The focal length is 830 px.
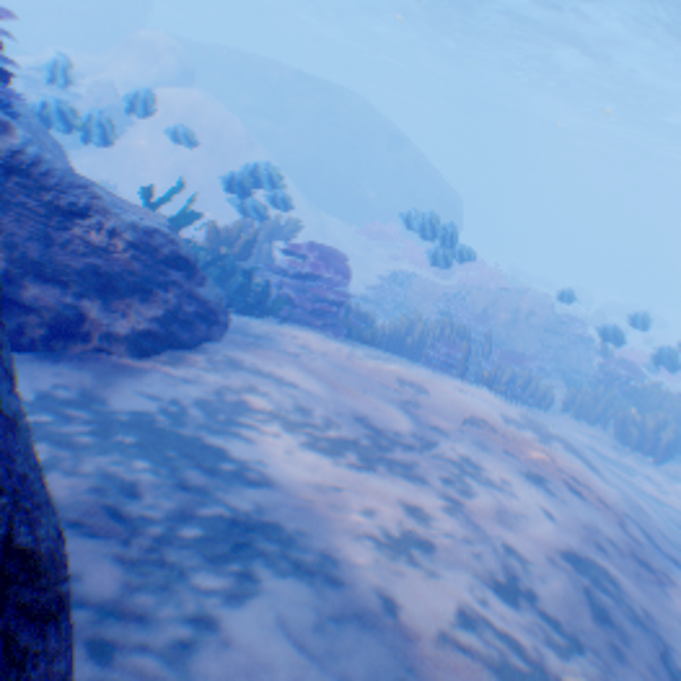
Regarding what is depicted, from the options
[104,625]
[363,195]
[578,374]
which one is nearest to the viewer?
[104,625]

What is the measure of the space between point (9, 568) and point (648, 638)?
166 inches

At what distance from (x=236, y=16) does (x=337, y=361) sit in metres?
73.1

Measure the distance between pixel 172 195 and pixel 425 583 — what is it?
822 inches

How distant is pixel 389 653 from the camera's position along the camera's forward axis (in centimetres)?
398

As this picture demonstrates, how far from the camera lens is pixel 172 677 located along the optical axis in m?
3.52

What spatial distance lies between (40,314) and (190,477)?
2.32 m

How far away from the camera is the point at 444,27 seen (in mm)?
46149

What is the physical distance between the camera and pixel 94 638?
3627mm

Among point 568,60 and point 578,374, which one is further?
point 568,60

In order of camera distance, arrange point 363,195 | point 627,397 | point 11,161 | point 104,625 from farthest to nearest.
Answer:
point 363,195 → point 627,397 → point 11,161 → point 104,625

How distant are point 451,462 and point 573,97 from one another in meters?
53.9

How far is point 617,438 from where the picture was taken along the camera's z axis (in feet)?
51.8

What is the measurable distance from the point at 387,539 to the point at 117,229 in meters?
3.24

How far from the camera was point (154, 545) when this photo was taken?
422 centimetres

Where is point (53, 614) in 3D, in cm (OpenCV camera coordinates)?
(-78, 74, 269)

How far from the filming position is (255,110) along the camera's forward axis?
119ft

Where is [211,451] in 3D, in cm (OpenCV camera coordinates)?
(-72, 61, 529)

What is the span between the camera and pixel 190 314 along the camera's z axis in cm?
736

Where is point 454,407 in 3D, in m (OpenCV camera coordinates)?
(1.09, 0.57, 7.75)

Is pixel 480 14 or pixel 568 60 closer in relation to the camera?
pixel 480 14

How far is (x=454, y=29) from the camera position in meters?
45.8

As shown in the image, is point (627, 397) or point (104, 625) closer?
point (104, 625)
